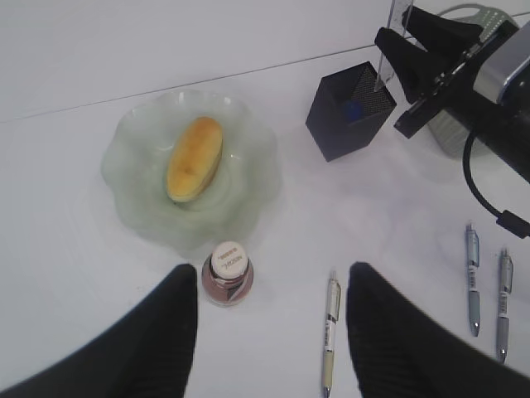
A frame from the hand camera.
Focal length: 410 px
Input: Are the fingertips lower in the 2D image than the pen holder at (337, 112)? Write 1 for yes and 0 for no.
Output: 1
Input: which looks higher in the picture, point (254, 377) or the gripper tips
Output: the gripper tips
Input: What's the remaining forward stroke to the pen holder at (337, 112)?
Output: 392 mm
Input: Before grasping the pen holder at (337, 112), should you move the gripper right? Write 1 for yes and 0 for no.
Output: 1
